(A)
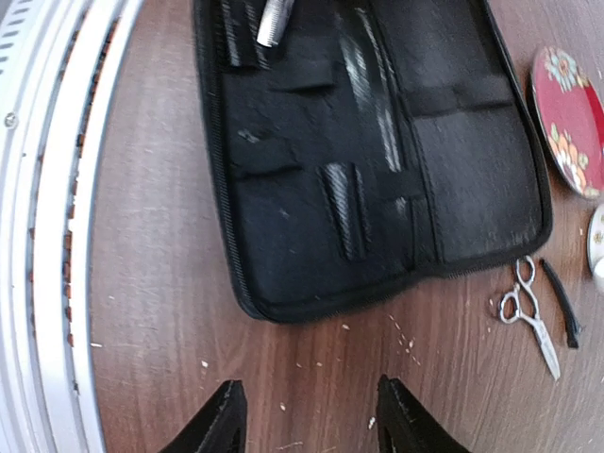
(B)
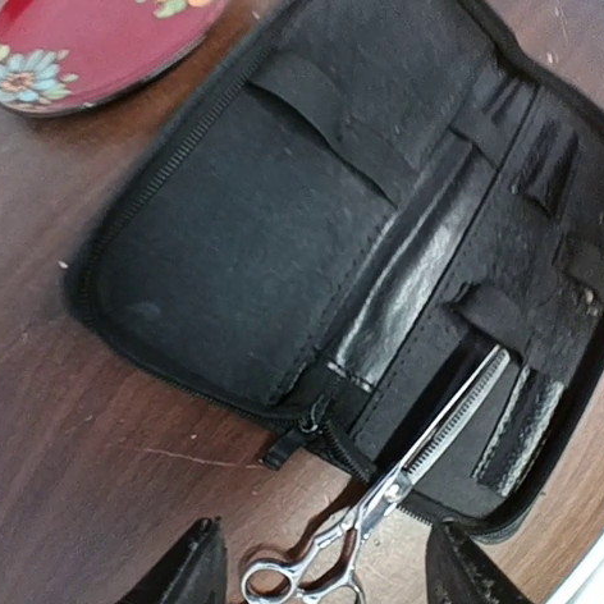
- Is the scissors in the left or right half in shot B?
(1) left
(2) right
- 2
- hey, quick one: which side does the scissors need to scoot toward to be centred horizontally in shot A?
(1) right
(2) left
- 2
